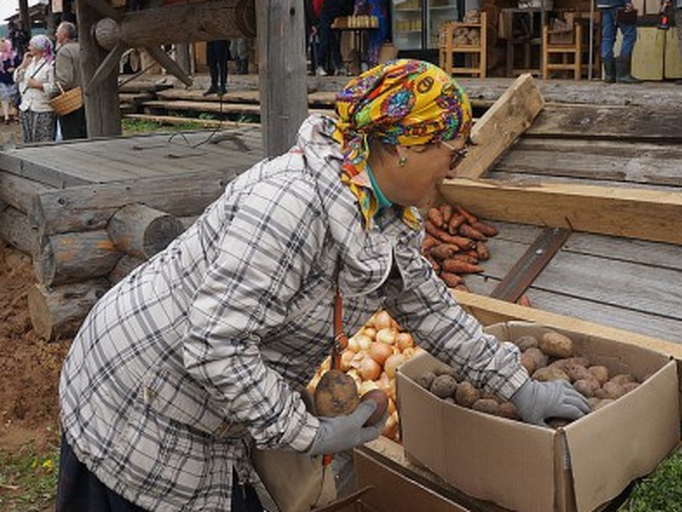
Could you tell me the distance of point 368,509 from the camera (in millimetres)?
2710

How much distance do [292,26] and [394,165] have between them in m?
3.54

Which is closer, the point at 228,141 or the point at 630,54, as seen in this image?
the point at 228,141

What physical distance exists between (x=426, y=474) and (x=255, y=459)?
72 cm

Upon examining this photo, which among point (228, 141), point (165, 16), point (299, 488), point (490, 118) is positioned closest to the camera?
point (299, 488)

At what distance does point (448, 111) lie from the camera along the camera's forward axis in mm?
1999

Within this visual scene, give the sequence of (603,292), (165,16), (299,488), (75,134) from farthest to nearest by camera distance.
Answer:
(75,134), (165,16), (603,292), (299,488)

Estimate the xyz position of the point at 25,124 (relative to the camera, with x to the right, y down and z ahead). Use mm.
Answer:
(-4129, -1724, 12055)

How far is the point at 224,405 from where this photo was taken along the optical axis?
208 centimetres

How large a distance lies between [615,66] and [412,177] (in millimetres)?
11112

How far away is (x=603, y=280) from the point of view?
389 cm

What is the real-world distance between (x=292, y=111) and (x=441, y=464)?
10.3ft

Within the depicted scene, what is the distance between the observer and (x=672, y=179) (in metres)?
4.21

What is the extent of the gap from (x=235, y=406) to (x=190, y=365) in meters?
0.14

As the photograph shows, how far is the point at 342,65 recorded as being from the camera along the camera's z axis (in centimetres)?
1692

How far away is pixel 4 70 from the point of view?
72.3 feet

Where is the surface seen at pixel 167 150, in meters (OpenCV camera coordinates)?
(-1.52, -0.93, 8.04)

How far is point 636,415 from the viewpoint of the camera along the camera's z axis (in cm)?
267

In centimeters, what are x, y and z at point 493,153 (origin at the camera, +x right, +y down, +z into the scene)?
(84, -56, 500)

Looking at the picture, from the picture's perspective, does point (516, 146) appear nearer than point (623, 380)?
No

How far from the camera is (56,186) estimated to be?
22.8ft

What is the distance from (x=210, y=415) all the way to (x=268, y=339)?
0.79 ft

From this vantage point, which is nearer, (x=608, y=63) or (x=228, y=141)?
(x=228, y=141)
